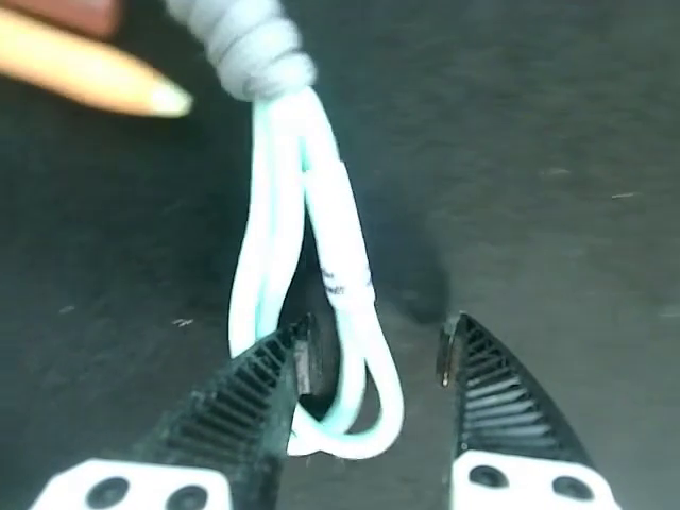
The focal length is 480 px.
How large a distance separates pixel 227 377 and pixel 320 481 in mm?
79

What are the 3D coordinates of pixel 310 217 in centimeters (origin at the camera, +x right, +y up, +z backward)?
(-0.8, 0.8, -13.6)

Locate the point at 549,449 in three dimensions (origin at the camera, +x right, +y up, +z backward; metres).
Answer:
(0.036, -0.035, -0.083)

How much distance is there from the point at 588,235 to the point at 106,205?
0.139 metres

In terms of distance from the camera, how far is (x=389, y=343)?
14.9cm

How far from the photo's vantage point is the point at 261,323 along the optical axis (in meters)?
0.131

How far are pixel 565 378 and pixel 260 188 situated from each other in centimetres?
11.7

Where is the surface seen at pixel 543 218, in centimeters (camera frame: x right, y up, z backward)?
(6.0, 0.8, -14.2)

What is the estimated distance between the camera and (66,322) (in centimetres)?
13.8

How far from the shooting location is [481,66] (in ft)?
0.418

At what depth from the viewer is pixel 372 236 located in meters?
0.139

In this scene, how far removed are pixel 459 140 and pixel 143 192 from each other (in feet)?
0.286

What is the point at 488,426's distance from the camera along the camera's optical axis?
89mm

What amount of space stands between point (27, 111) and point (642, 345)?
195 millimetres

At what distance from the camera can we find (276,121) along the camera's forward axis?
11.9 centimetres

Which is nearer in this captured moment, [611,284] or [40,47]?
[40,47]

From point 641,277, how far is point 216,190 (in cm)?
13.3

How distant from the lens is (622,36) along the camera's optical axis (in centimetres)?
12.9

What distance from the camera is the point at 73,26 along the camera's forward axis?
0.376 feet
